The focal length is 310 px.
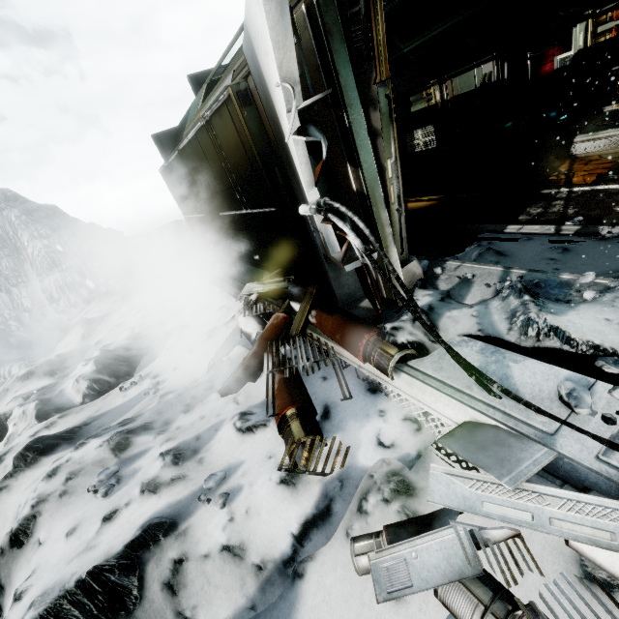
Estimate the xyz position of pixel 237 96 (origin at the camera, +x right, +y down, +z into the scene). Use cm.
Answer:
(-86, -254, 368)

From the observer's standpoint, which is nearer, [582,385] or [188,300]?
[582,385]

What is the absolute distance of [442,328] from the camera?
8.98 ft

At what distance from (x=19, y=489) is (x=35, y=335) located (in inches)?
349

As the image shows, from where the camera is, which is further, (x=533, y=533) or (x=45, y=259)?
(x=45, y=259)

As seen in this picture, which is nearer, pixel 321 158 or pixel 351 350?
pixel 321 158

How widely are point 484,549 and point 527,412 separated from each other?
0.86 m

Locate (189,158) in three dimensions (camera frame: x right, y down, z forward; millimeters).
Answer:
(-2450, -3080, 6297)

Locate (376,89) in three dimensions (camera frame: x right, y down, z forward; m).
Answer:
(0.53, -1.73, 2.43)

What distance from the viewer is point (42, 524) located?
2.49m

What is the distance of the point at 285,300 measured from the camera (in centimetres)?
445

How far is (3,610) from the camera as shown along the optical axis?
226cm

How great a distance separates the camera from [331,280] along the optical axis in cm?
353

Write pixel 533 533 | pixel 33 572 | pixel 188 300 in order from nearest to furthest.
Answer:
pixel 533 533 → pixel 33 572 → pixel 188 300

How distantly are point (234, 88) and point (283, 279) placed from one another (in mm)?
2376

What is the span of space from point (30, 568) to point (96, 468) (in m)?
0.71

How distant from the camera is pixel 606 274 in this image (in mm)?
3049

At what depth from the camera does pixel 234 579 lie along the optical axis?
2037mm

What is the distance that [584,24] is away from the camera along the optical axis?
22.1 feet

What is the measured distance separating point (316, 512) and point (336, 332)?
5.17 feet

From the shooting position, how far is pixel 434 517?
1.63 meters

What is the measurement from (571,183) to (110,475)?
7716 millimetres

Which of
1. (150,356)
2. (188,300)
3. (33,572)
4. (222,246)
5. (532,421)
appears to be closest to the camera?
(532,421)
